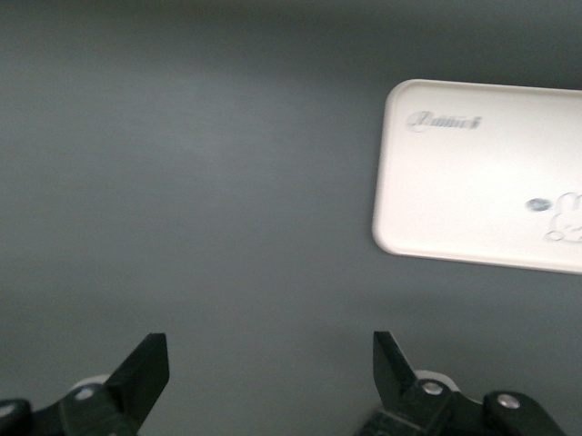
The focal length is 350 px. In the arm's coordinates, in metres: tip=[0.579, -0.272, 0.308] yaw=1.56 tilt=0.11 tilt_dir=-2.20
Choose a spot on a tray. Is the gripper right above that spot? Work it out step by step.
Tray: pixel (472, 190)
Going straight down, the gripper lands at: (306, 262)
Offset right in the image ≈ 0.211 m
Offset up in the image ≈ 0.090 m
Image right, in the arm's axes = (cos(yaw), sin(yaw)) = (cos(1.56), sin(1.56)) = (0.011, 1.000)
Image up, in the arm's axes = (-sin(yaw), cos(yaw)) = (-1.000, 0.011)
Move = offset right × image right + offset up × image up = 0.211 × (0.011, 1.000) + 0.090 × (-1.000, 0.011) = (-0.088, 0.212) m
Goal = tip + move = (0.579, -0.272) + (-0.088, 0.212) = (0.491, -0.060) m
Length of the move = √((-0.088)² + 0.212²) = 0.230 m
Lined up (within 0.02 m)? 0.230 ≥ 0.02, so no
